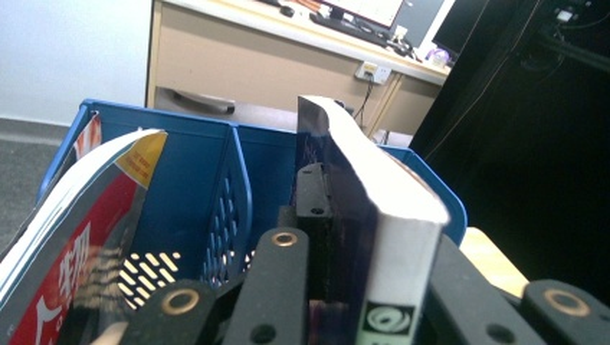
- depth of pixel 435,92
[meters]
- ~1.80 m
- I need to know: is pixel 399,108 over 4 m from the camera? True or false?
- false
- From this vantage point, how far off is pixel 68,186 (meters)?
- ~0.13 m
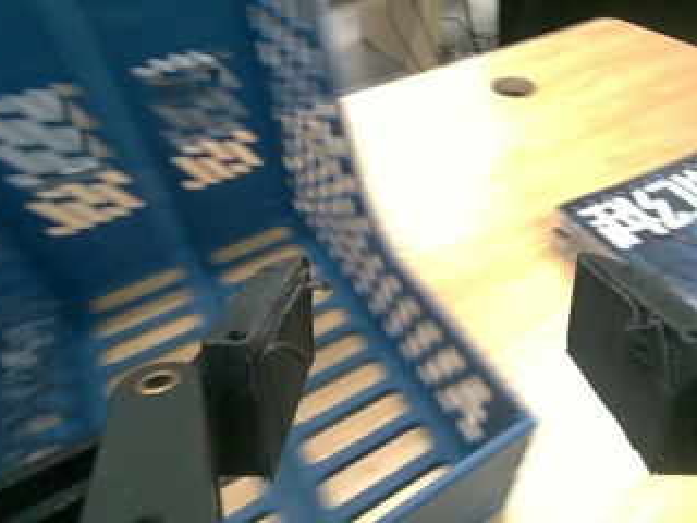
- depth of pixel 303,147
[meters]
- ~0.28 m
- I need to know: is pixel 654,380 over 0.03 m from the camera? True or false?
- true
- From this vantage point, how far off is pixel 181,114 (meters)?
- ~0.30 m
